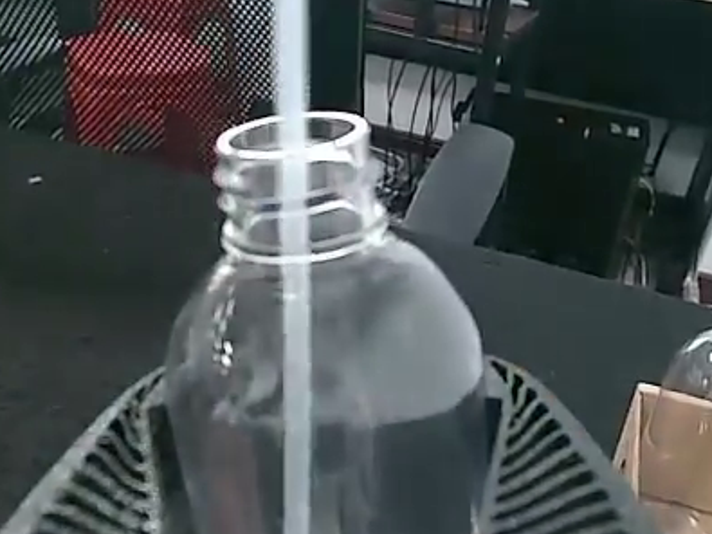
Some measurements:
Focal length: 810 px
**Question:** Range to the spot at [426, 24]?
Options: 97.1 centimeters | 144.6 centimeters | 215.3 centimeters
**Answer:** 144.6 centimeters

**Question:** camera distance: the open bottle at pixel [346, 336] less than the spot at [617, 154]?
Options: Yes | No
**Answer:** Yes

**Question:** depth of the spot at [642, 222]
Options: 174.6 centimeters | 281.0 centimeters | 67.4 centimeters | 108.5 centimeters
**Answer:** 174.6 centimeters

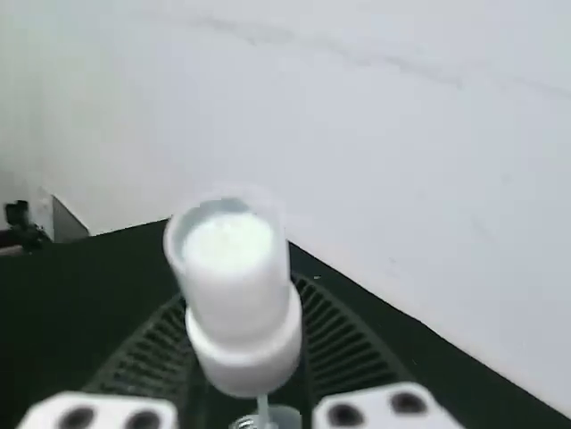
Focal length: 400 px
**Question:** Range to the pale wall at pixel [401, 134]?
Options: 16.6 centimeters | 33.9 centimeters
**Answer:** 33.9 centimeters

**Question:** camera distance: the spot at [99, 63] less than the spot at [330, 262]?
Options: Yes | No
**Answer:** No

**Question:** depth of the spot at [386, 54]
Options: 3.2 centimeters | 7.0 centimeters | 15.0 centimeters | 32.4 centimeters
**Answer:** 32.4 centimeters

